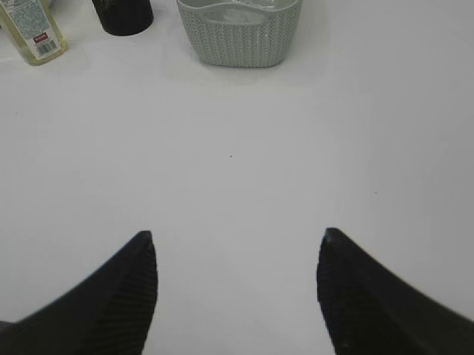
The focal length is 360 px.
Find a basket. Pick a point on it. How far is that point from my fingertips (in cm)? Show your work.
Where the fingertips would meet: at (235, 239), depth ≈ 12.1 cm
Basket: at (241, 33), depth ≈ 42.7 cm
Forward = object depth − fingertip depth = 42.7 − 12.1 = 30.6 cm
Right of the fingertips ≈ 0.4 cm
Down from the fingertips ≈ -17.8 cm
Straight-line distance = √(forward² + right² + down²) = √(30.6² + 0.4² + (-17.8)²) = 35.4 cm
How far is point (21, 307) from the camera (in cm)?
32.2
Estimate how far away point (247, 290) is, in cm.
32.1
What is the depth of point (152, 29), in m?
0.545
